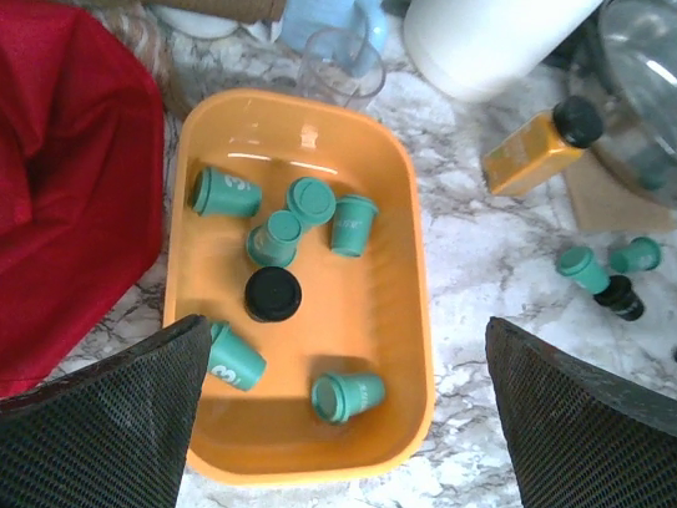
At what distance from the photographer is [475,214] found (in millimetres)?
453

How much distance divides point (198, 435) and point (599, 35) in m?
0.495

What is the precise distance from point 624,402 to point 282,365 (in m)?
0.277

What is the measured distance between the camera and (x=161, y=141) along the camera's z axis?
35.8 cm

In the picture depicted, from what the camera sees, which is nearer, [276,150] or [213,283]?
[213,283]

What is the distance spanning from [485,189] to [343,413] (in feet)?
0.874

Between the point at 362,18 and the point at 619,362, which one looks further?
the point at 619,362

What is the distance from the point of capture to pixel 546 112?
40.0 cm

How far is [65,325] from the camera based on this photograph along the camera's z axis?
28.6 cm

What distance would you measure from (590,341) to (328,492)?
0.289 m

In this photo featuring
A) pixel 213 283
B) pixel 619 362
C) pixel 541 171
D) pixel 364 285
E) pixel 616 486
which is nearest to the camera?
pixel 616 486

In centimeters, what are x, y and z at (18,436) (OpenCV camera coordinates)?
(-4.5, 2.6, 6.8)

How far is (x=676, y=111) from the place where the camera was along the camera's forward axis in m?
0.594

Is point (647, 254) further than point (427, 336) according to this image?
Yes

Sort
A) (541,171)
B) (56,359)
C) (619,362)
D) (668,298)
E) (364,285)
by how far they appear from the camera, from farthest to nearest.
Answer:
(668,298), (619,362), (541,171), (364,285), (56,359)

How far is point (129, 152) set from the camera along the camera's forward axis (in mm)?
346

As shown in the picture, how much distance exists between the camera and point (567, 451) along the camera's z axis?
0.089m

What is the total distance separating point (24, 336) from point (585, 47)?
529mm

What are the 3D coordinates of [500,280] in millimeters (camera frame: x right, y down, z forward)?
(147, 24, 438)

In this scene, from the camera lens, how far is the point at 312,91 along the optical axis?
356mm

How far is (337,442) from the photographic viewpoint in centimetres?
32.7

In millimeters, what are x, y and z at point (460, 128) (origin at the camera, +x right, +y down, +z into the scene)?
(121, -124, 482)

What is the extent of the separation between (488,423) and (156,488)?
1.077 ft
